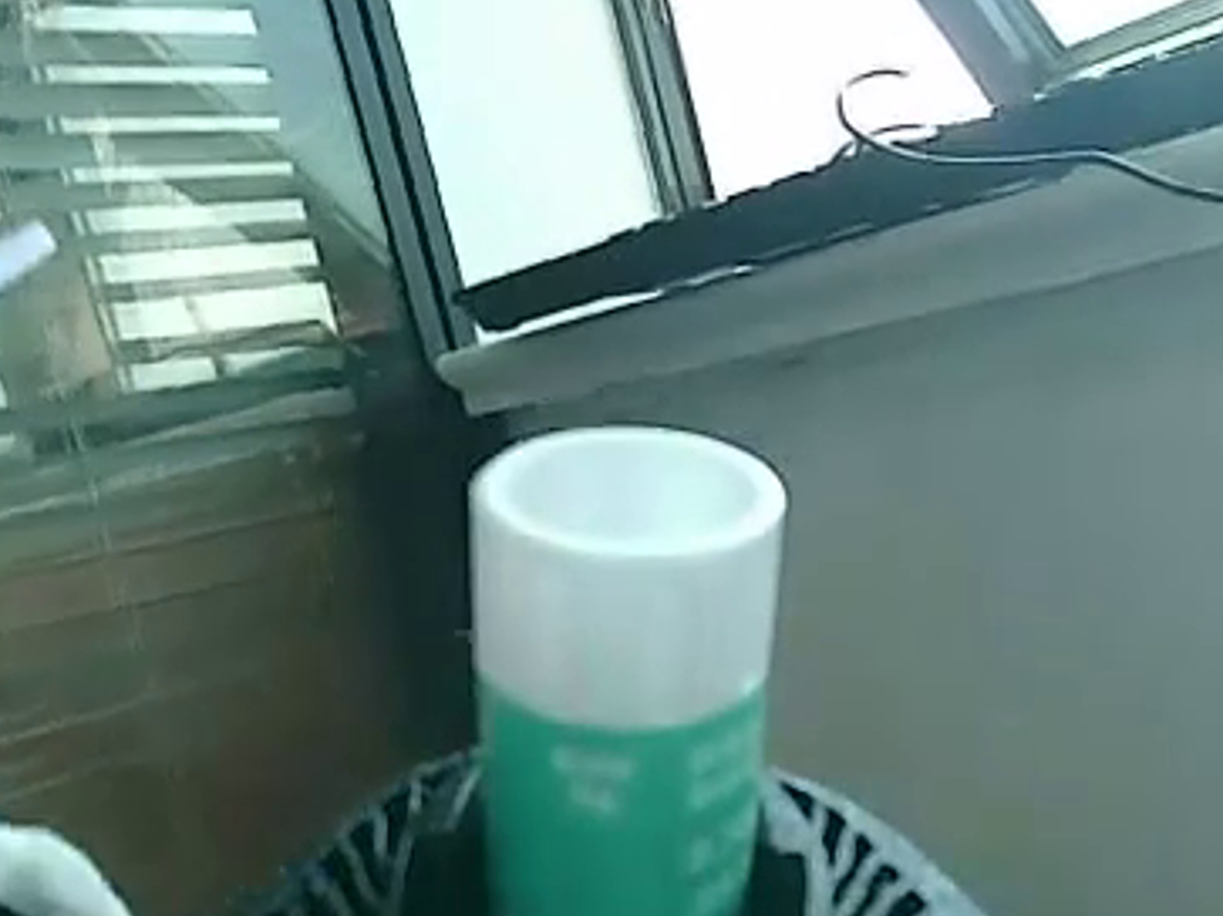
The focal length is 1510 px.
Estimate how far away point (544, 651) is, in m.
0.11
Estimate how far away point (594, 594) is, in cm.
10.3
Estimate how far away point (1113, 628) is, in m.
0.49
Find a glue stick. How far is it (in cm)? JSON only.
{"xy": [608, 658], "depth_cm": 10.4}
